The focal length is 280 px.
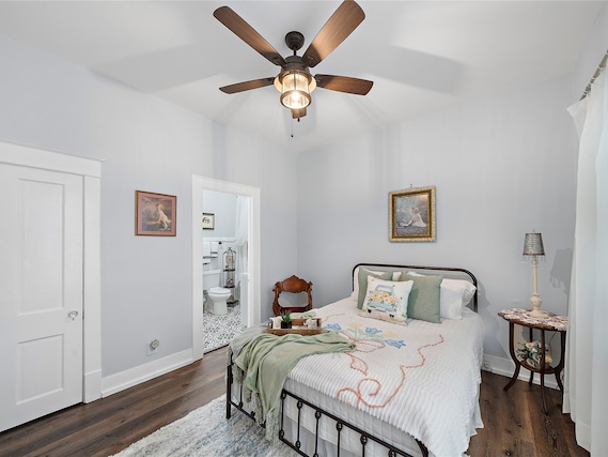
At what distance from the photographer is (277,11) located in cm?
186

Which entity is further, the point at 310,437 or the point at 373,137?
the point at 373,137

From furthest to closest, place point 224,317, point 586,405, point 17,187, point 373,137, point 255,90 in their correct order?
point 224,317 → point 373,137 → point 255,90 → point 17,187 → point 586,405

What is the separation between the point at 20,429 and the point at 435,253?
4.06 m

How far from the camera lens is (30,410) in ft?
7.41

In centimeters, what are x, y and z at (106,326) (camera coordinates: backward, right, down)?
(-267, -184, 92)

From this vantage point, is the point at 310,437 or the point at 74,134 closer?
the point at 310,437

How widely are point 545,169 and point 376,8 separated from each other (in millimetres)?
2220

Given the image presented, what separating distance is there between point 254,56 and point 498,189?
2.72m

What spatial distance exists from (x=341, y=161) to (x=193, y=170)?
2.07m

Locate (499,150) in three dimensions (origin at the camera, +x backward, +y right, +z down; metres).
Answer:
(-2.89, 2.08, -0.83)

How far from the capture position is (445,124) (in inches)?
127

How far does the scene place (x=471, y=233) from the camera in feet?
9.97

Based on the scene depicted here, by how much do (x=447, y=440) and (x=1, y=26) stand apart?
150 inches

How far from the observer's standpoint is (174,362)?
3.16m

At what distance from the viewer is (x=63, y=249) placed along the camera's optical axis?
2457mm

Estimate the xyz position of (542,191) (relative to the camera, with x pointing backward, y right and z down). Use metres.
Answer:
(-2.64, 2.33, -0.36)

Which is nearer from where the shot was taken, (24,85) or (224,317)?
(24,85)

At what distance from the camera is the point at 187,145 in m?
3.34

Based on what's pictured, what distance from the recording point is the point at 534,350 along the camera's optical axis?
7.66 ft

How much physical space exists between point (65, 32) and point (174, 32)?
0.82 m

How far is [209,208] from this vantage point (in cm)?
615

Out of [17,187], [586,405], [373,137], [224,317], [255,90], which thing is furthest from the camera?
[224,317]
